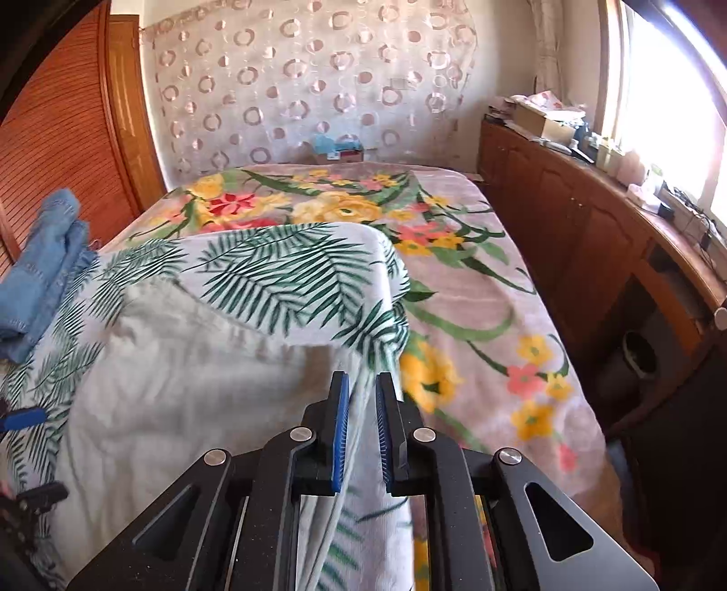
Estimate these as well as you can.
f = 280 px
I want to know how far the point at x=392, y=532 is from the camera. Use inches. 4.6 inches
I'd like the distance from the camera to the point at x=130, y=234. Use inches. 30.8 inches
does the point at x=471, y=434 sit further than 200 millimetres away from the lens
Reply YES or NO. YES
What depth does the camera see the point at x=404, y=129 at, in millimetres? 1562 millimetres
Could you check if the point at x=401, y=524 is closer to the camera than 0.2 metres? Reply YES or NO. YES
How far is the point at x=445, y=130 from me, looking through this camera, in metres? 1.548 metres
